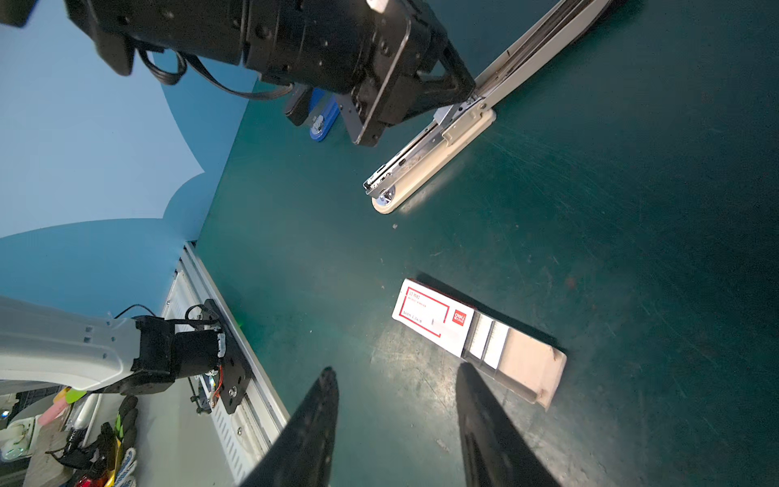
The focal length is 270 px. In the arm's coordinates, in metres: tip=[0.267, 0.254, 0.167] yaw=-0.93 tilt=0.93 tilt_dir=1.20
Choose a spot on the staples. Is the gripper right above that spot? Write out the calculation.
Staples: pixel (489, 341)
Going straight down, the gripper lands at: (499, 339)
Error right in the picture ≈ -0.008 m
Error up in the picture ≈ -0.003 m
Picture right, in the arm's axes = (cos(yaw), sin(yaw)) = (cos(-0.93), sin(-0.93)) = (0.598, -0.802)
Picture up, in the arm's axes = (-sin(yaw), cos(yaw)) = (0.802, 0.598)
Move = error right * picture right + error up * picture up = -0.008 * (0.598, -0.802) + (-0.003) * (0.802, 0.598) = (-0.007, 0.005) m
Goal = tip + move = (0.267, 0.254) + (-0.007, 0.005) = (0.260, 0.259) m
Distance to move = sqrt((-0.007)^2 + 0.005^2) = 0.009 m
Lined up (within 0.02 m)? 0.009 < 0.02, so yes
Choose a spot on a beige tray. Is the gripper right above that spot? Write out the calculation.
Beige tray: pixel (528, 368)
Going straight down, the gripper lands at: (499, 339)
Error right in the picture ≈ 0.018 m
Error up in the picture ≈ -0.019 m
Picture right, in the arm's axes = (cos(yaw), sin(yaw)) = (cos(-0.93), sin(-0.93)) = (0.598, -0.802)
Picture up, in the arm's axes = (-sin(yaw), cos(yaw)) = (0.802, 0.598)
Move = error right * picture right + error up * picture up = 0.018 * (0.598, -0.802) + (-0.019) * (0.802, 0.598) = (-0.004, -0.026) m
Goal = tip + move = (0.267, 0.254) + (-0.004, -0.026) = (0.263, 0.228) m
Distance to move = sqrt((-0.004)^2 + (-0.026)^2) = 0.026 m
Lined up (within 0.02 m)? 0.026 >= 0.02, so no
